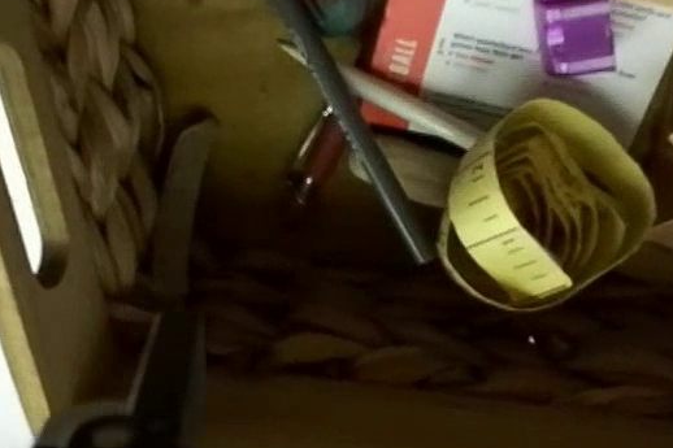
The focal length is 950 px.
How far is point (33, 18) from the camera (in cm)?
27.5
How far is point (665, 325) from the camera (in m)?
0.318
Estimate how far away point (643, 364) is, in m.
0.304
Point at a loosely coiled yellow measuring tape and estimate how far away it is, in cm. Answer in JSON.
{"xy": [548, 214], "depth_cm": 29.7}
